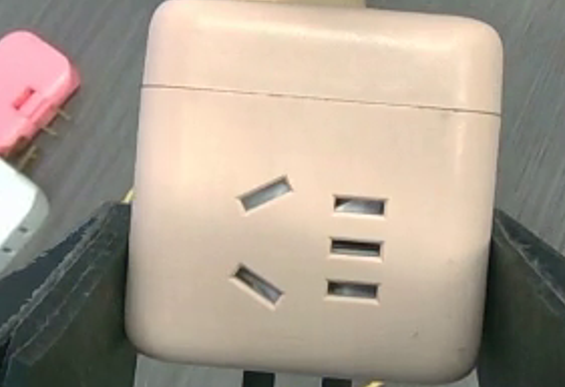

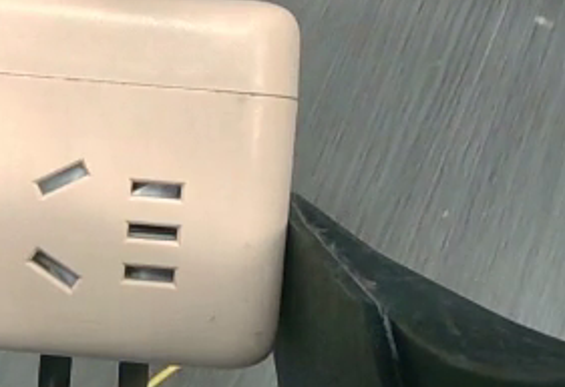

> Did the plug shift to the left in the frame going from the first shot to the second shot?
yes
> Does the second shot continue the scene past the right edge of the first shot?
yes
